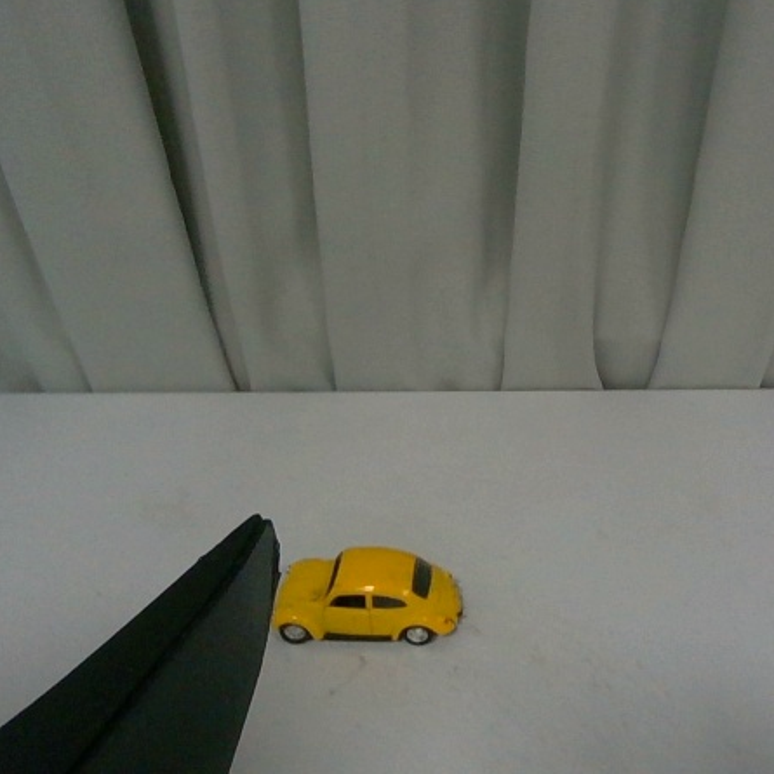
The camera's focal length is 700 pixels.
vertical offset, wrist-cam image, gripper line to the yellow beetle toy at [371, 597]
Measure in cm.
19.6 centimetres down

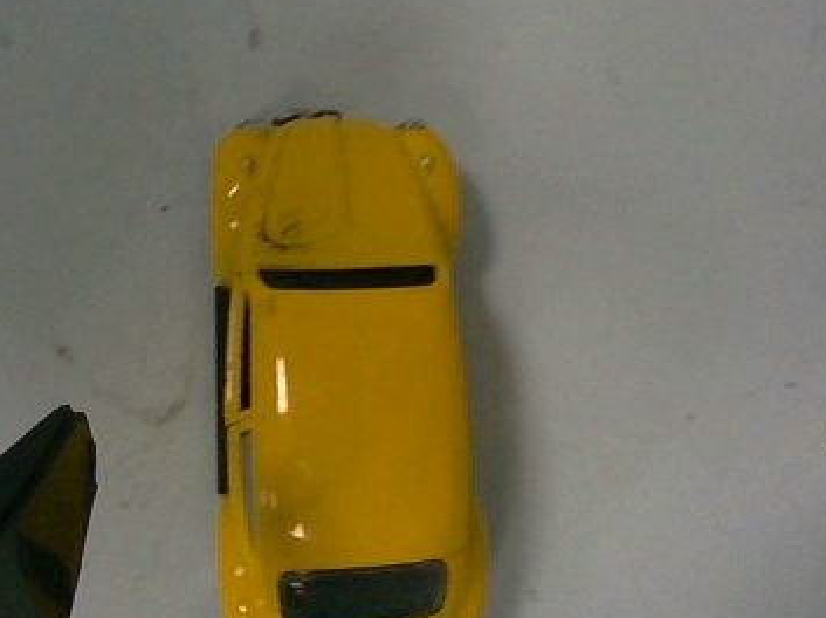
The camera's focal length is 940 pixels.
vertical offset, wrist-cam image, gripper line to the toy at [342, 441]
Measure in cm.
3.2 centimetres down

